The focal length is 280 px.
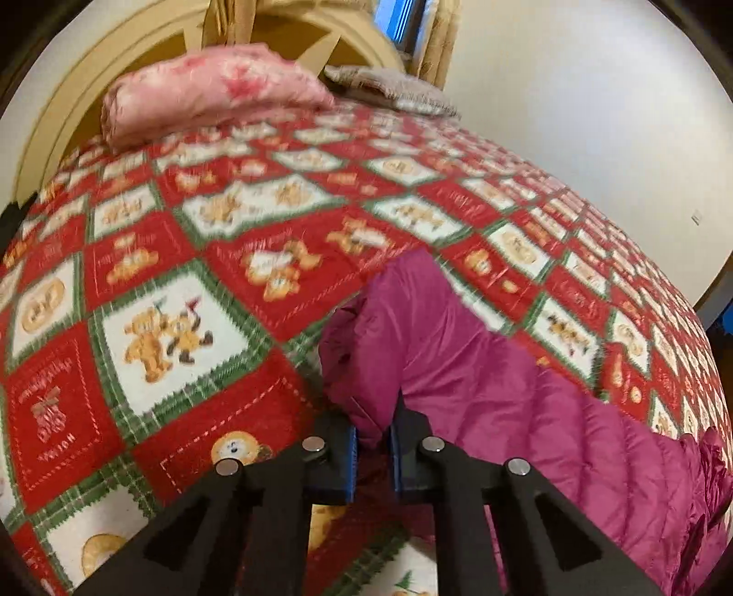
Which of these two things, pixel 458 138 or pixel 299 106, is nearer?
pixel 299 106

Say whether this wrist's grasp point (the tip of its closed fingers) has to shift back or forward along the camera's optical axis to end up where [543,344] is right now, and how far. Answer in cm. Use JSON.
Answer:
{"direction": "forward", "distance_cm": 5.1}

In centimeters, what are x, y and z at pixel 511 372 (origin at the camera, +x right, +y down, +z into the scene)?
(8.2, 3.2, 14.7)

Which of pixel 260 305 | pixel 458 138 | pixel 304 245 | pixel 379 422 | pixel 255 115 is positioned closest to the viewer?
pixel 379 422

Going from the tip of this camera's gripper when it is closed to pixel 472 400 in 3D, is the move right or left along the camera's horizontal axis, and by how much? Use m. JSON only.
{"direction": "right", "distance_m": 0.053}

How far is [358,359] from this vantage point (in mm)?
92

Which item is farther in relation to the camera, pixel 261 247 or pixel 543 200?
pixel 543 200

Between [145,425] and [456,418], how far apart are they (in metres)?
0.147

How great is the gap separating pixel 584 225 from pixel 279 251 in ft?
1.762

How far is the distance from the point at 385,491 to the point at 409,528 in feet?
0.074

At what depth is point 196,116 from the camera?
30.2 centimetres

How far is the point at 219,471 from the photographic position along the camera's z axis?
6.1 centimetres

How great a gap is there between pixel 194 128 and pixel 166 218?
290 millimetres

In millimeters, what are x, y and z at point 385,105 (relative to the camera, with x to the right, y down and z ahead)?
(53, -660, 704)

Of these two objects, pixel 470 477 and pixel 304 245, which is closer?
pixel 470 477

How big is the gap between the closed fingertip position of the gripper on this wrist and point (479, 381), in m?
0.061

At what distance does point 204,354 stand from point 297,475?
0.298 feet

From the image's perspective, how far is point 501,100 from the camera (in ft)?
3.786

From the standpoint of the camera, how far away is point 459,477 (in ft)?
0.206

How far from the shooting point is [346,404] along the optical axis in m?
0.090

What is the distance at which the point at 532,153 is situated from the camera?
123.1 cm

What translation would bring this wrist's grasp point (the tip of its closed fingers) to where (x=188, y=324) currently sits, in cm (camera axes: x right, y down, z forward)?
(-9.9, -3.1, 0.2)

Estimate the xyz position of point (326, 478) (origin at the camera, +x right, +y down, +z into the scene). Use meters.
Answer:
(-0.011, 0.044, 0.068)

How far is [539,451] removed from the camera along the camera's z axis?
4.64 inches

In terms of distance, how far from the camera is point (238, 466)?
0.064 m

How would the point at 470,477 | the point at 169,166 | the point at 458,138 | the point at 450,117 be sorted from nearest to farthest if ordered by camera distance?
the point at 470,477
the point at 169,166
the point at 458,138
the point at 450,117

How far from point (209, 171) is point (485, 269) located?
30.1 cm
